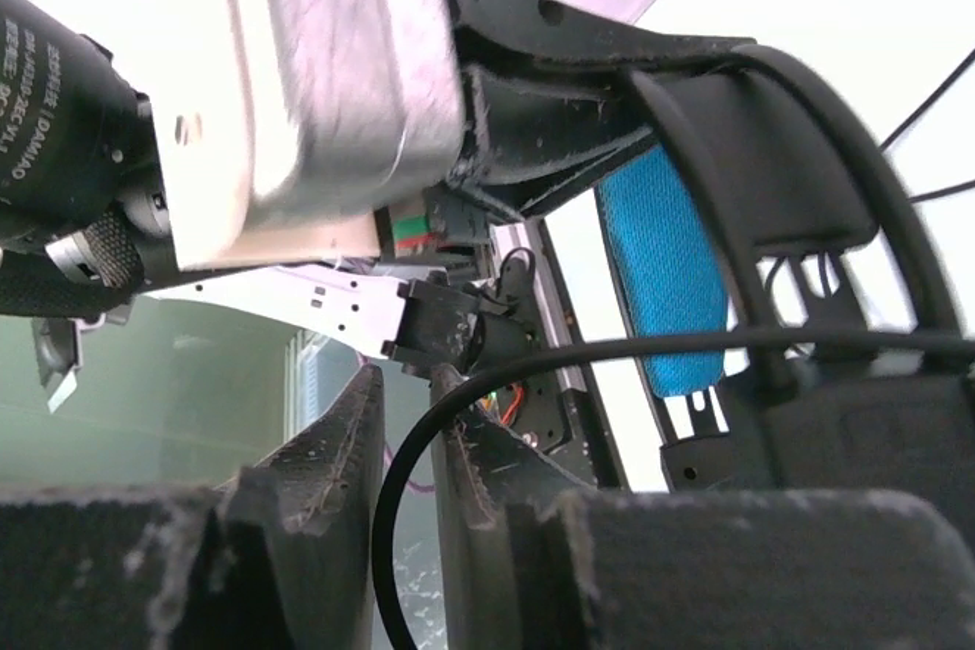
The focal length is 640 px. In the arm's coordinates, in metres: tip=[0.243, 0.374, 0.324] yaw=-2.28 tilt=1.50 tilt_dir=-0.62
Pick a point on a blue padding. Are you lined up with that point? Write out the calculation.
Blue padding: at (662, 275)
Where the gripper would land if it went straight down: (957, 532)
Error right in the picture ≈ 0.012 m (measured parallel to the ground, though from here the point appears left of the landing spot)
Error up in the picture ≈ 0.060 m
Picture right, in the arm's axes = (cos(yaw), sin(yaw)) = (cos(-2.28), sin(-2.28)) = (-0.651, -0.759)
Picture up, in the arm's axes = (-sin(yaw), cos(yaw)) = (0.759, -0.651)
Move = error right × picture right + error up × picture up = 0.012 × (-0.651, -0.759) + 0.060 × (0.759, -0.651) = (0.038, -0.048) m
Target = tip + move = (0.243, 0.374) + (0.038, -0.048) = (0.281, 0.326) m
Distance to move = √(0.038² + (-0.048)²) = 0.061 m
Lined up (within 0.02 m)? 0.061 ≥ 0.02, so no
